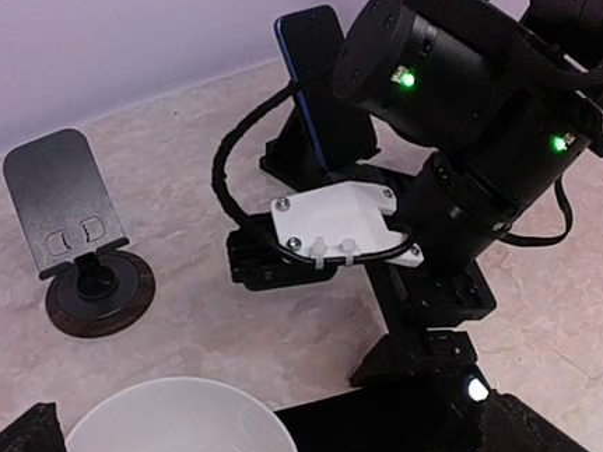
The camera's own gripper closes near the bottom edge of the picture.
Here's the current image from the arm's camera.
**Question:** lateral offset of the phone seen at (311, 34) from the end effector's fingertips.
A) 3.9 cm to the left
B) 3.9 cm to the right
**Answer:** B

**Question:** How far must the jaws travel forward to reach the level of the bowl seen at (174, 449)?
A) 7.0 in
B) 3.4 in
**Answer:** B

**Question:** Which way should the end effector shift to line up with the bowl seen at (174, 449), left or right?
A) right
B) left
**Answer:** B

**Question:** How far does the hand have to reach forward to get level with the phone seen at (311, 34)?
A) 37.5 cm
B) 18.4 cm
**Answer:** A

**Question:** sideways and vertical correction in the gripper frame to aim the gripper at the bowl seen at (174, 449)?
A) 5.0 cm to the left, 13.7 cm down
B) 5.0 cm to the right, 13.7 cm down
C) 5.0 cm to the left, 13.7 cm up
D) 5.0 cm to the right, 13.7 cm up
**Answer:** A

